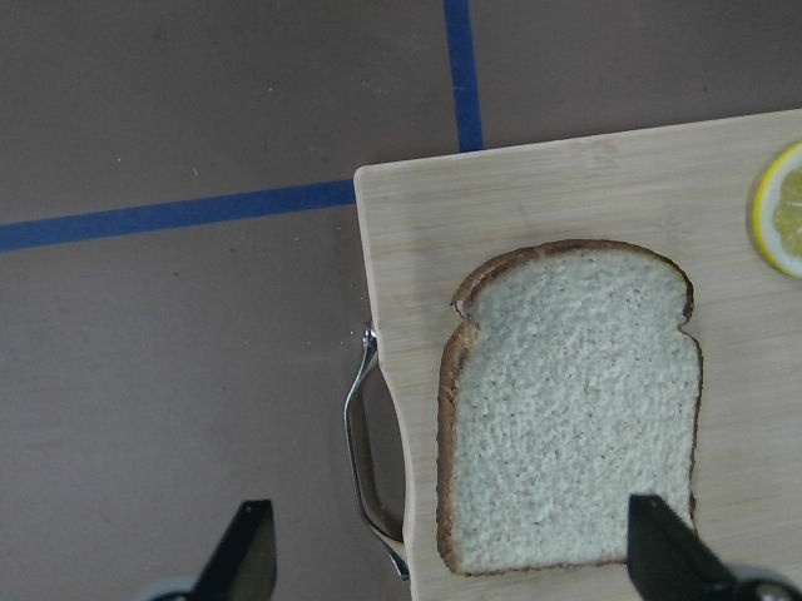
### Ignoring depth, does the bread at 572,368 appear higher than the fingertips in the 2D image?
yes

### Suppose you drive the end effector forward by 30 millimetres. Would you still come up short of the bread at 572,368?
yes

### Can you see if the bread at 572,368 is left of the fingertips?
no

